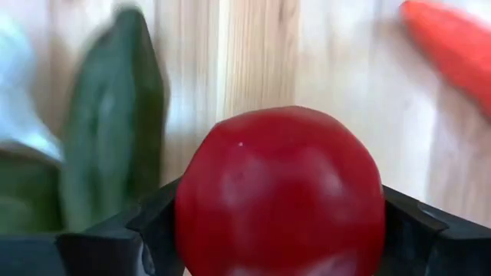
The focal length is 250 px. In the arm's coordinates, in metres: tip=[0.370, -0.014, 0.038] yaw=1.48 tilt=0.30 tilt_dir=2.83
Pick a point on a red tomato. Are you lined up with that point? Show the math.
Red tomato: pixel (280, 192)
Where the gripper would land: (271, 184)
Error right in the image ≈ -0.005 m (as if seen from straight overhead; perspective puts the point's pixel right of the landing spot)
Error up in the image ≈ 0.008 m (as if seen from straight overhead; perspective puts the point's pixel below the landing spot)
Image right, in the arm's axes = (cos(yaw), sin(yaw)) = (cos(1.48), sin(1.48)) = (0.091, 0.996)
Image up, in the arm's axes = (-sin(yaw), cos(yaw)) = (-0.996, 0.091)
Move = error right × image right + error up × image up = -0.005 × (0.091, 0.996) + 0.008 × (-0.996, 0.091) = (-0.008, -0.004) m
New position = tip + move = (0.370, -0.014) + (-0.008, -0.004) = (0.362, -0.018) m
Distance to move = √((-0.008)² + (-0.004)²) = 0.009 m
Lined up (within 0.02 m)? 0.009 < 0.02, so yes
